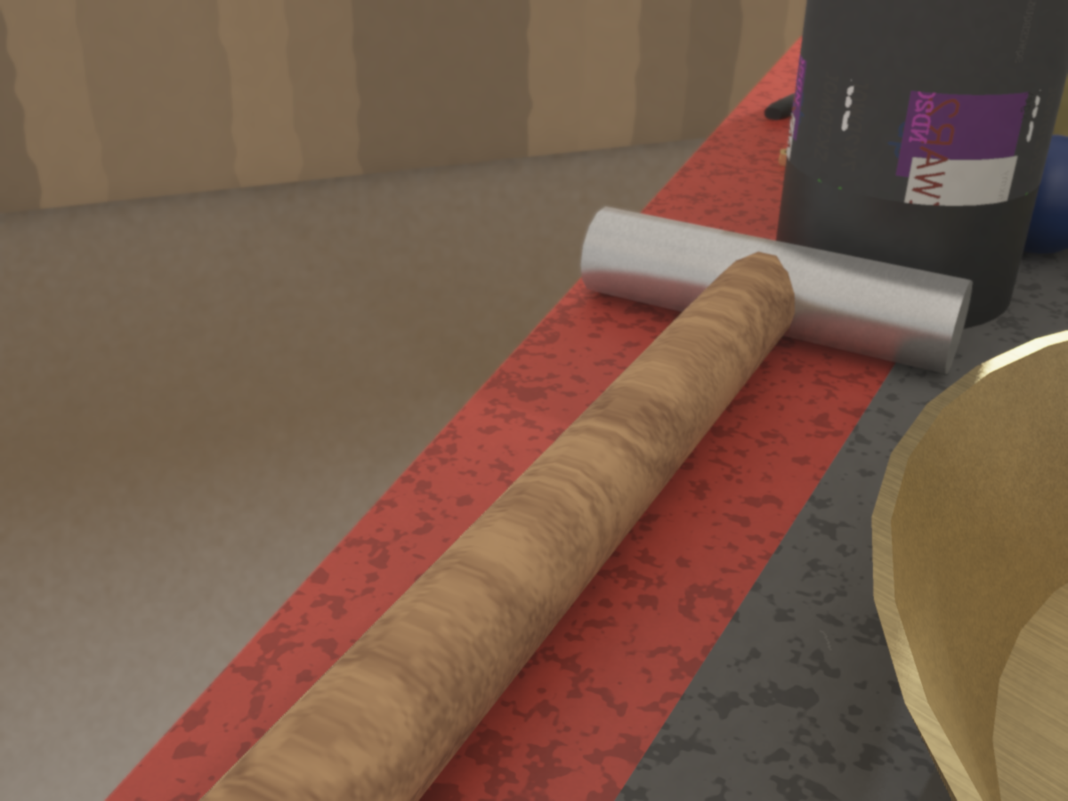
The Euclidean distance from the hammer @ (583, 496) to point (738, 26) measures 11.5 feet.
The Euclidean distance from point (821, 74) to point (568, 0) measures 10.2 feet.
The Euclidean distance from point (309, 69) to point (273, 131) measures 0.6 feet.
